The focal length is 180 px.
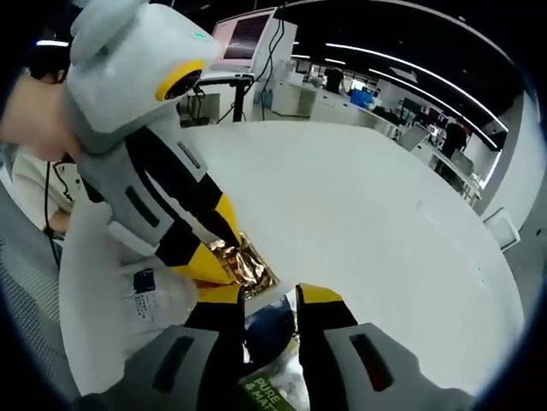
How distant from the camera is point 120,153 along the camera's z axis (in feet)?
0.23

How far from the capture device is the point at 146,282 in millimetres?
119

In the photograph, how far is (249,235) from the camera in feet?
0.59

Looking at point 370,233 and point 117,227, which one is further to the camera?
point 370,233

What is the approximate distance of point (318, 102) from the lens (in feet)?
7.96

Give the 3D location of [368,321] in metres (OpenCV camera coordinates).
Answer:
(0.089, 0.105, 0.123)

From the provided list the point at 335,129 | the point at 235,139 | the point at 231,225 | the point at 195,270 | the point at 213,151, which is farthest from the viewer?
the point at 335,129

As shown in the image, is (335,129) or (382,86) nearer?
(335,129)

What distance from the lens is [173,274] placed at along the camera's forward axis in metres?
0.13

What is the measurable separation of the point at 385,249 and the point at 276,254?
142 mm

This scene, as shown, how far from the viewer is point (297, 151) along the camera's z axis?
0.36 metres

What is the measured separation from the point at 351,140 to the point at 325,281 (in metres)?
0.50

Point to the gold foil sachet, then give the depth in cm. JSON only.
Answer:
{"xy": [242, 263], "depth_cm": 15.4}

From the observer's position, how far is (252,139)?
36.9 centimetres

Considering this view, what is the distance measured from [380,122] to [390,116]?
28.4 centimetres

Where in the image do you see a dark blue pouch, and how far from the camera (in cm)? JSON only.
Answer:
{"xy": [267, 330], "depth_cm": 11.0}

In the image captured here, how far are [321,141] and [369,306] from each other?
0.40 meters

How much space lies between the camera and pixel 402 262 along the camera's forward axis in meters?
0.18

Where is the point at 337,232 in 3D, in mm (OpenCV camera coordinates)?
(78, 31, 203)
